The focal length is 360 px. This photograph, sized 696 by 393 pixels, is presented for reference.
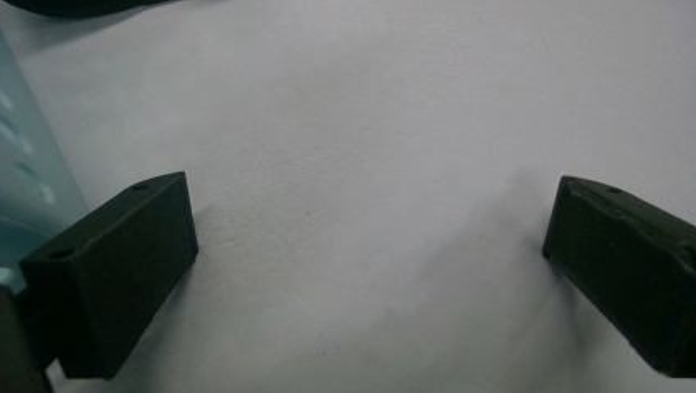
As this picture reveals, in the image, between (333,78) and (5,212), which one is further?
(333,78)

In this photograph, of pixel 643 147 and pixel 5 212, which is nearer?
pixel 5 212

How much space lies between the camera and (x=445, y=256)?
9.6cm

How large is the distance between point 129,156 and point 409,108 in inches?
3.41

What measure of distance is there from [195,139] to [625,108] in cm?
14.0

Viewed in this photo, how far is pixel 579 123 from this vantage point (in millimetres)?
116

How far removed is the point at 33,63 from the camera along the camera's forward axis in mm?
119

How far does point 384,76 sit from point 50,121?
0.11m

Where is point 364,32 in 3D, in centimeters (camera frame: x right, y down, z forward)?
(0.6, -5.9, 12.9)

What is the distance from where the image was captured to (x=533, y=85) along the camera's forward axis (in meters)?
0.12

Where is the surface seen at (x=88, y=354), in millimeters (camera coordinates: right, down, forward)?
(-42, 25, 57)

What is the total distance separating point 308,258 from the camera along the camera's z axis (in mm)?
95

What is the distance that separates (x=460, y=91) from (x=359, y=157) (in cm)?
4.3

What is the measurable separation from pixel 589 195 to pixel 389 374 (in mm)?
59

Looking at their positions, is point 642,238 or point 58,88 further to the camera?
point 58,88

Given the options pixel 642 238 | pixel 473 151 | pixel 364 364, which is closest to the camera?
pixel 642 238

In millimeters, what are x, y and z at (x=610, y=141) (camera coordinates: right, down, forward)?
(84, -18, 114)

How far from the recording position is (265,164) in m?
0.11

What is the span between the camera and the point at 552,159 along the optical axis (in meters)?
0.11

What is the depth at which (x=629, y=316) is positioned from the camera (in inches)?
2.49

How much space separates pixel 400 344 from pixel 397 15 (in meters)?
0.11

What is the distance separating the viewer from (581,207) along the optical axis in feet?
0.24

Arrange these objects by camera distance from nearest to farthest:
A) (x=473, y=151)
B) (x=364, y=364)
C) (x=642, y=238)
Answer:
1. (x=642, y=238)
2. (x=364, y=364)
3. (x=473, y=151)
